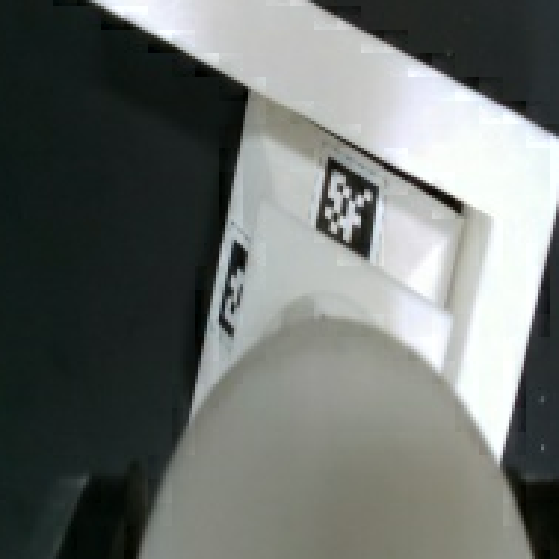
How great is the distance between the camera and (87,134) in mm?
190

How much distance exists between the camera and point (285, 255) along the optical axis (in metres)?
0.127

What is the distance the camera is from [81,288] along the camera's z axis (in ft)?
0.648

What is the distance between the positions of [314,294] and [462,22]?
0.315ft

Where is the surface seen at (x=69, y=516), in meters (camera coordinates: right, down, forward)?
(-0.037, 0.023, 0.084)

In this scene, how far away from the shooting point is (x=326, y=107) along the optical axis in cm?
15.2

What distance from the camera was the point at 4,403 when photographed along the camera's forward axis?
0.675 ft

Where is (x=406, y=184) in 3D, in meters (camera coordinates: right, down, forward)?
(0.047, -0.020, 0.172)

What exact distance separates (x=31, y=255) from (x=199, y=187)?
72 mm

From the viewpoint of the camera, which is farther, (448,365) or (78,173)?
(78,173)

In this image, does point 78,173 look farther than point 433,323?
Yes

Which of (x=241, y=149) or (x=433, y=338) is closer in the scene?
(x=433, y=338)

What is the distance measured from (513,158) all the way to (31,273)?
187mm

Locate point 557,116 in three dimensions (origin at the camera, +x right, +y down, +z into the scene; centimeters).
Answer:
(10.8, -3.5, 17.7)

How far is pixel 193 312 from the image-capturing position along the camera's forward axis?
196 millimetres

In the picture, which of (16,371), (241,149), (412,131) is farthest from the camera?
(16,371)

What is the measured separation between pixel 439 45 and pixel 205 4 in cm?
8.9

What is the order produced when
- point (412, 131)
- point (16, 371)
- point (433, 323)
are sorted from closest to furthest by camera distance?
point (433, 323) → point (412, 131) → point (16, 371)

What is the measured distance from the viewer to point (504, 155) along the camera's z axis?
152 millimetres

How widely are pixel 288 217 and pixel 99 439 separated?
0.399 ft

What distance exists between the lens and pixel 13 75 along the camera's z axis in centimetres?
18.8

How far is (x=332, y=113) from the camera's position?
0.153 m

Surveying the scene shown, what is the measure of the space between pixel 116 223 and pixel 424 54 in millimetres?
128
